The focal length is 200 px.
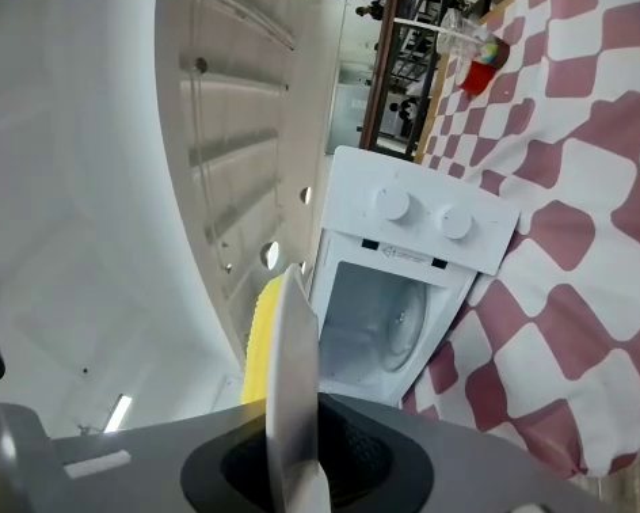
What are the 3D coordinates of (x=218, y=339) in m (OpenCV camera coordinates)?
(-1.333, 1.064, 2.363)

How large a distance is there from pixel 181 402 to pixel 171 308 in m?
1.567

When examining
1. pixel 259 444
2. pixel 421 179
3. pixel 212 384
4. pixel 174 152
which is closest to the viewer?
pixel 259 444

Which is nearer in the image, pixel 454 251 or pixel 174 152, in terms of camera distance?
pixel 454 251

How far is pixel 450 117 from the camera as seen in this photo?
49.5cm

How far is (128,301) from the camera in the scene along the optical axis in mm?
2036

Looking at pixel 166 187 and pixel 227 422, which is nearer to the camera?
pixel 227 422

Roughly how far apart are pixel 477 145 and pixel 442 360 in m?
0.429

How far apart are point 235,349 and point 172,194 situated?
86.09 inches

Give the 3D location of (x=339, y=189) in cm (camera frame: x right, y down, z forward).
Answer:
(2.2, -7.5, 22.8)

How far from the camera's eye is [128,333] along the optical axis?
198.0cm

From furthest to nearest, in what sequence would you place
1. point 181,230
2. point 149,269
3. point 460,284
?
1. point 149,269
2. point 181,230
3. point 460,284

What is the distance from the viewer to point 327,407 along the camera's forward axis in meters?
0.078

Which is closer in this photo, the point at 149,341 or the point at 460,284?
the point at 460,284

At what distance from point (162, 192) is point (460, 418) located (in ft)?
5.836

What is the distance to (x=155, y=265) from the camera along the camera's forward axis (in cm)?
169.0

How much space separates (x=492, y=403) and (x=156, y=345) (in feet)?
12.196

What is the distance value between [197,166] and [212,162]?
0.323 m

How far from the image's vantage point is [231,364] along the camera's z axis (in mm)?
2839

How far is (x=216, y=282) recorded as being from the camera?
1.895 m

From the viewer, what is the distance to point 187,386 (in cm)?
241.9

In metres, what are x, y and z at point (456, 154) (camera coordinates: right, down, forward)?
(0.336, -0.265, 0.448)

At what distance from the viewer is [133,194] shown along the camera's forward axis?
49.06 inches
